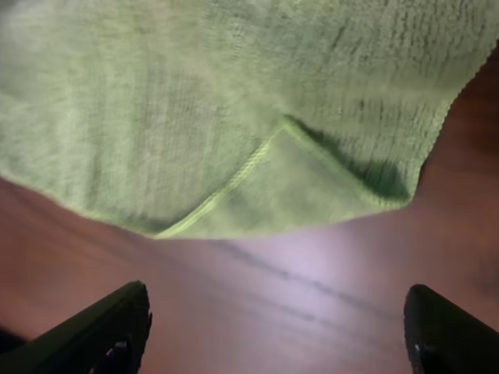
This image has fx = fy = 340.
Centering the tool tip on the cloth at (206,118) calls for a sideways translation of 1.4 inches left.
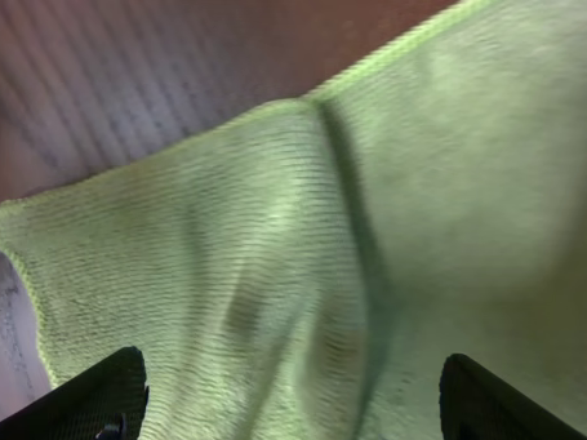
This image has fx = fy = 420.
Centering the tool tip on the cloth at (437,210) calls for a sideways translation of 1.8 inches right.
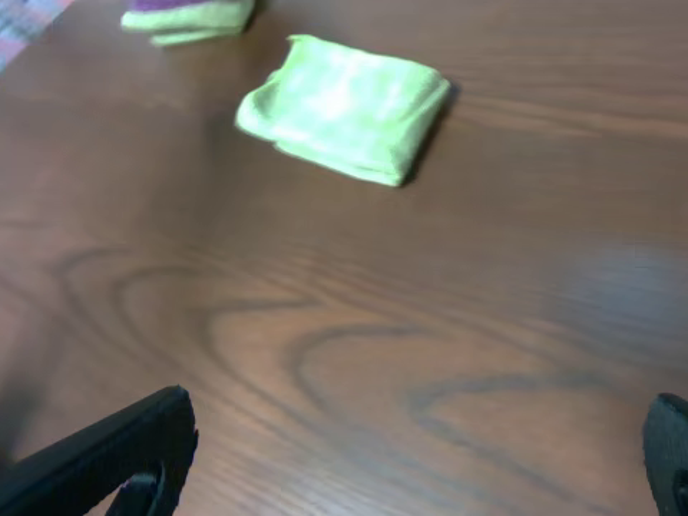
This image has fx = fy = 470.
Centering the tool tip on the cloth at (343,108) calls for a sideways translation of 2.4 inches left.
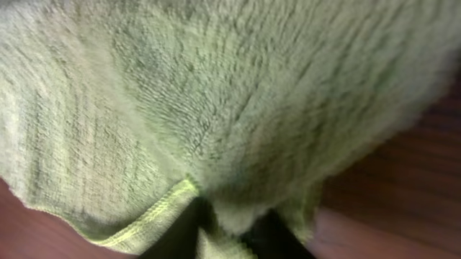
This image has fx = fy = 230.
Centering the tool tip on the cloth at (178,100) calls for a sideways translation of 0.8 inches left.
